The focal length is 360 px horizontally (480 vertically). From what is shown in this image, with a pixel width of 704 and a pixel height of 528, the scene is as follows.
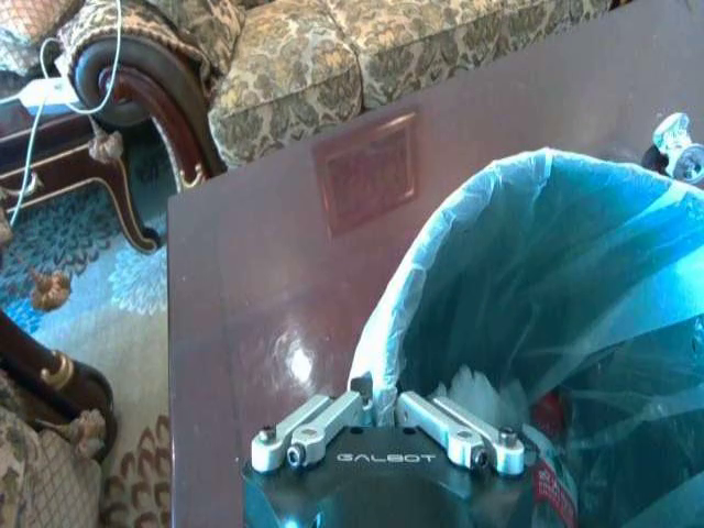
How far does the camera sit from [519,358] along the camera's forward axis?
12.67 inches

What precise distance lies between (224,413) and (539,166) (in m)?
0.473

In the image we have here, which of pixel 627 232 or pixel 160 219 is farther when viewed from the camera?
pixel 160 219

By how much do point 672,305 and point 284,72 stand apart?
1141mm

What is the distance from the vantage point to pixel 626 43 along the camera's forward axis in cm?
92.9

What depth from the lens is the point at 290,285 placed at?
25.13 inches

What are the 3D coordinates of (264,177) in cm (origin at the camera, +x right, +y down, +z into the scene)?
(-21.4, -15.4, 83.2)

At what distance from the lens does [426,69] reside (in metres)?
1.259

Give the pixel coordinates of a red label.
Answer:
(554, 494)

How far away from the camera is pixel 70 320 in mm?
1359

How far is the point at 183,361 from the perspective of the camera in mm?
582

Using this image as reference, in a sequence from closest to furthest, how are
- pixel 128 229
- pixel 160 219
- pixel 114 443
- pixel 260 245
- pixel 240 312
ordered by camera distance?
pixel 240 312 → pixel 260 245 → pixel 114 443 → pixel 128 229 → pixel 160 219

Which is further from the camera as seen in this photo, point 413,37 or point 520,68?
point 413,37

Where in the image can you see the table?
(275, 274)

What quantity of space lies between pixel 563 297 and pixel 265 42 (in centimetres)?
125.5

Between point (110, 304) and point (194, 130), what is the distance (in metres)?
0.641

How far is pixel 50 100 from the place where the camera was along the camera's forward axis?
1.098m

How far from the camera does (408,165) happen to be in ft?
2.565

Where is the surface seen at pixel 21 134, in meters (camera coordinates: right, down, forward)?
(-1.031, -0.301, 1.094)
